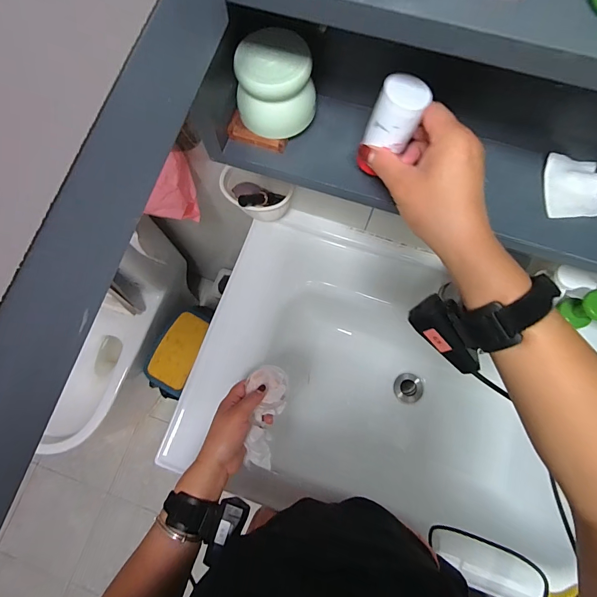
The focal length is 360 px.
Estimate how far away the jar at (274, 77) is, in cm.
33.4
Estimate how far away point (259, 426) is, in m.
0.50
